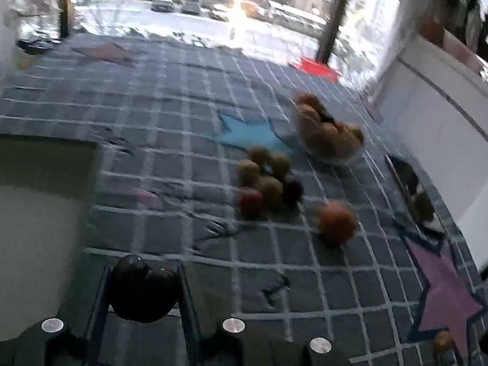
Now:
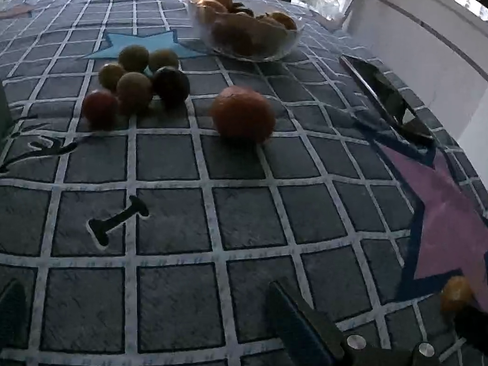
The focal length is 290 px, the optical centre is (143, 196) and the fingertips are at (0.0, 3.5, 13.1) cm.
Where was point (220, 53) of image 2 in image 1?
[310, 154]
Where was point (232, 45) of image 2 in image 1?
[319, 150]
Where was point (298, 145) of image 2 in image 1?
[361, 242]
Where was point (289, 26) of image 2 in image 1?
[361, 140]
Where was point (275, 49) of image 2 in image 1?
[347, 156]
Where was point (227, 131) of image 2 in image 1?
[329, 235]
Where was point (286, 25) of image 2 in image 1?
[360, 141]
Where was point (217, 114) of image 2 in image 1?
[326, 223]
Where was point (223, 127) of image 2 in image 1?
[328, 231]
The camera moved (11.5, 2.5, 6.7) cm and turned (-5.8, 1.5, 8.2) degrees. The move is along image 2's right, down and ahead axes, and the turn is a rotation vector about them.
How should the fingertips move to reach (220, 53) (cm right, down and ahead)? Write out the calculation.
Match in image 1: (310, 154)
Lens distortion: too large to triangulate
Depth ≈ 25.5 cm
Right of the camera ≈ 7.7 cm
Down from the camera ≈ -14.2 cm
From the fingertips = (right, down, depth) − fingertips = (7.7, -14.2, 25.5) − (0.0, 3.5, 13.1) = (7.7, -17.7, 12.4) cm
Between the fingers? no
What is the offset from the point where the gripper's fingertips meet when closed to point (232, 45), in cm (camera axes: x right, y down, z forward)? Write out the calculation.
Match in image 1: (319, 150)
Lens distortion: too large to triangulate
Depth ≈ 23.9 cm
Right of the camera ≈ 8.5 cm
Down from the camera ≈ -14.3 cm
From the fingertips = (right, down, depth) − fingertips = (8.5, -14.3, 23.9) − (0.0, 3.5, 13.1) = (8.5, -17.8, 10.8) cm
Between the fingers? no
